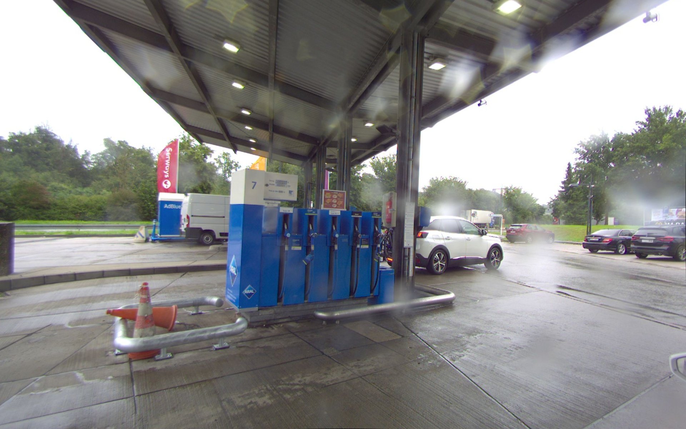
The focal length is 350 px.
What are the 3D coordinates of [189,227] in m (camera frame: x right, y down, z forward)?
(-7.43, 0.47, 16.73)

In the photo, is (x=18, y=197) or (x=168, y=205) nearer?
(x=168, y=205)

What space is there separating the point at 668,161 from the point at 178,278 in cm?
5237

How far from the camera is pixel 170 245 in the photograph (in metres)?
15.5

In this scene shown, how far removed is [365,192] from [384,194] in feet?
178

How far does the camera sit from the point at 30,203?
3484 centimetres

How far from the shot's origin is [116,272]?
817 cm

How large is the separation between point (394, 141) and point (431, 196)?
71.4m

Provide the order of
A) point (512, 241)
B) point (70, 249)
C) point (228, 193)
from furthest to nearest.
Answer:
point (512, 241)
point (70, 249)
point (228, 193)

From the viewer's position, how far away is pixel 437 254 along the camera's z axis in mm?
9529

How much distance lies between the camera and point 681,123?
3950cm

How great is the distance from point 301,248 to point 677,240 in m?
19.9

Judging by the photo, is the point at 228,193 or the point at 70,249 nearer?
the point at 228,193

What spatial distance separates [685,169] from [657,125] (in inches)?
239

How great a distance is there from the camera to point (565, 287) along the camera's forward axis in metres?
7.80

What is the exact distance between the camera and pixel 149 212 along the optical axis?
40186 mm

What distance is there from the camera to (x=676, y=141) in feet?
133

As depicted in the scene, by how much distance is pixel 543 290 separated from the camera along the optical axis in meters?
7.35

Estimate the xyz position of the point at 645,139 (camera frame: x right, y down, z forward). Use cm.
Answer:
(3760, -933, 4413)

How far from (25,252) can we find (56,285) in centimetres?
745

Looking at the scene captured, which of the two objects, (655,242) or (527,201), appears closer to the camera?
(655,242)

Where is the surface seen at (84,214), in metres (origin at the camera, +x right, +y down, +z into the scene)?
(-27.49, -0.27, 37.06)

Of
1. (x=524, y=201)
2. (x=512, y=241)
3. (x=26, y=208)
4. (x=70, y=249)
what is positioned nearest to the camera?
(x=70, y=249)
